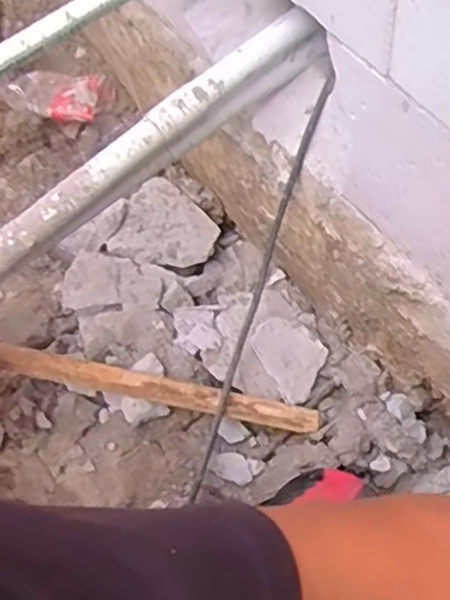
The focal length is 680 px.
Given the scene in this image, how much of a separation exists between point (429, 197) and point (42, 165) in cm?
68.3

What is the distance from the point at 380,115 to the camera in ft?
1.879

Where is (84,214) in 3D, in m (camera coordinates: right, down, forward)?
(-0.139, -0.088, 0.701)

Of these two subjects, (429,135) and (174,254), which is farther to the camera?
(174,254)

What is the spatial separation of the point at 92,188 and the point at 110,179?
23 mm

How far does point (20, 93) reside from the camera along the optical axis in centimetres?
119.4

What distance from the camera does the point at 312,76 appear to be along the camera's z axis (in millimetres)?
763

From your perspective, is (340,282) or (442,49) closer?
(442,49)

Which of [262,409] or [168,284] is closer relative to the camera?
[262,409]

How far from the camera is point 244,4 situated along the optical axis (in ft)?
2.536

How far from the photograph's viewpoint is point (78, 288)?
2.963ft

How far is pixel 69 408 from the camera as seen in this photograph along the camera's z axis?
2.761 ft

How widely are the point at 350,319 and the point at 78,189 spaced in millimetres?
352

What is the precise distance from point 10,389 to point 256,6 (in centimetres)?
53.5

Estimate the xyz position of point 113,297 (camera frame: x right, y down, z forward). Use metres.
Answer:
(-0.141, -0.005, 0.897)

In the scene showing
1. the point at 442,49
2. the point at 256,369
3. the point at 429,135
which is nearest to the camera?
the point at 442,49

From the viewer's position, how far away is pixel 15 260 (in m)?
0.679

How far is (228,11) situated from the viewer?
0.783m

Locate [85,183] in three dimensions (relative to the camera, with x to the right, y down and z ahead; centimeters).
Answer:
(-13.2, -11.3, 66.9)

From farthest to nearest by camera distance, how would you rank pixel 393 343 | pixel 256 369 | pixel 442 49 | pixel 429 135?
pixel 256 369, pixel 393 343, pixel 429 135, pixel 442 49

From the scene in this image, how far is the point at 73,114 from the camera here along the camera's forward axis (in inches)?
44.79

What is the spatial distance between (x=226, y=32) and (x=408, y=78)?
1.201ft

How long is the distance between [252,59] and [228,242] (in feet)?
1.182
